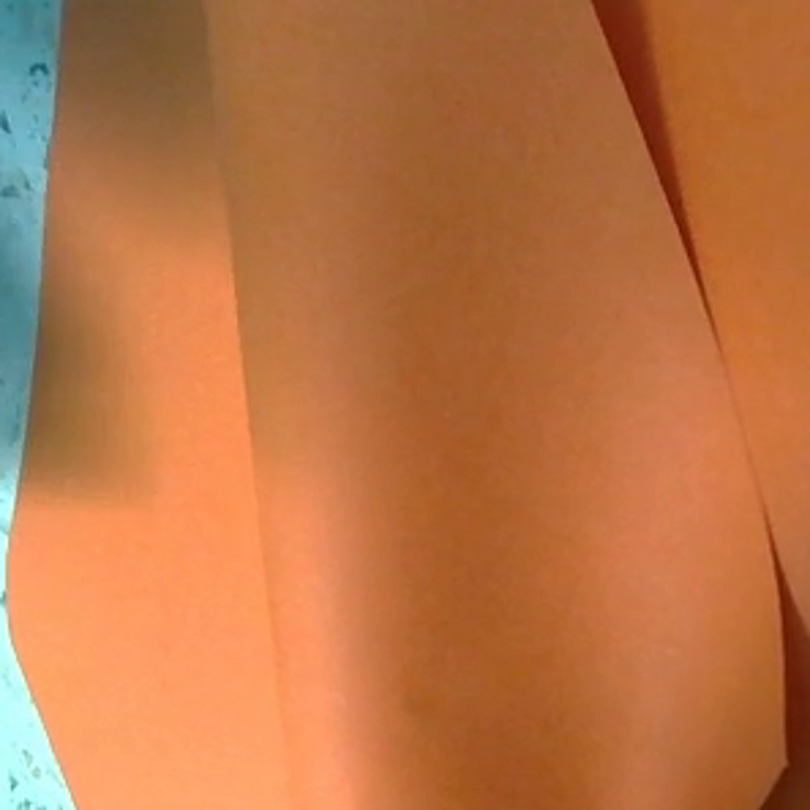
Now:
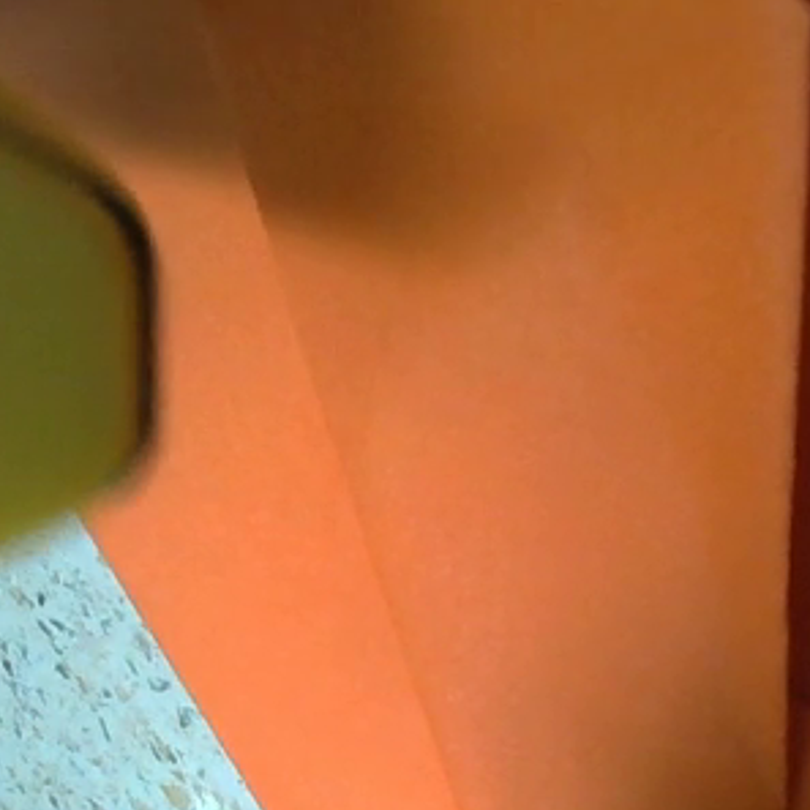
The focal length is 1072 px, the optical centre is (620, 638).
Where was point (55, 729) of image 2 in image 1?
out of view
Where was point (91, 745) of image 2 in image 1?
out of view
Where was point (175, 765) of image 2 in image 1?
out of view
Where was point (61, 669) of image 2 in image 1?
out of view
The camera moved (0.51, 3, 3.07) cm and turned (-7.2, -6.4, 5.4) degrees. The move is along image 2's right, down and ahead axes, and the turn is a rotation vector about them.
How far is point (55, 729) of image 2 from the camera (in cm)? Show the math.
Same point in image 1: out of view, so can't triangulate
Depth by eye ≈ 14.1 cm
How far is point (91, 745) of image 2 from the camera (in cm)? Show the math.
Same point in image 1: out of view, so can't triangulate
Depth by eye ≈ 13.7 cm
